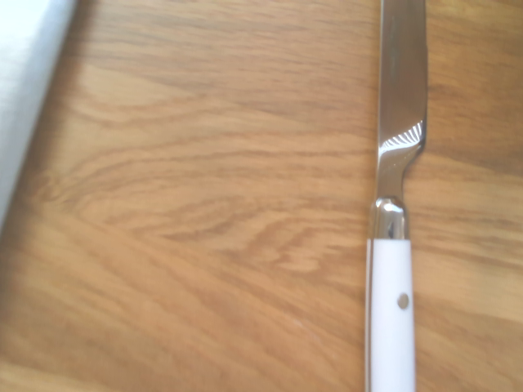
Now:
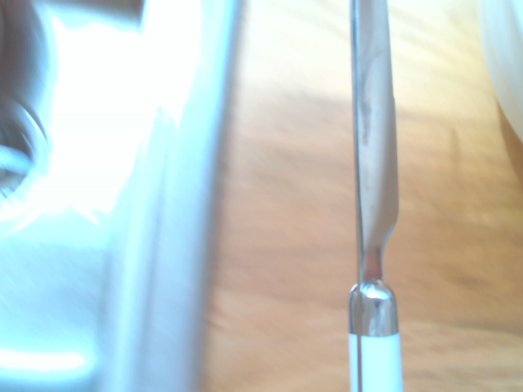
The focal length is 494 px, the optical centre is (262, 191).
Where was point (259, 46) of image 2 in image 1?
out of view
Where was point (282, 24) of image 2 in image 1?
out of view
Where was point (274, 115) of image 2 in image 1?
out of view
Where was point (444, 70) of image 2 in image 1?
out of view
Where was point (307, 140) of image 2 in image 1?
out of view
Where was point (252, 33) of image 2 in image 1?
out of view
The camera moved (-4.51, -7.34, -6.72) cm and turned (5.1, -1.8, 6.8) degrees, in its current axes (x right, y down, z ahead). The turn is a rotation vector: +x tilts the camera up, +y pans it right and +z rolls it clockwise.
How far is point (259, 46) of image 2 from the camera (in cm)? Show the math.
Match in image 1: out of view, so can't triangulate
Depth ≈ 25.4 cm
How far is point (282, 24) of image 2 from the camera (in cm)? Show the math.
Match in image 1: out of view, so can't triangulate
Depth ≈ 25.6 cm
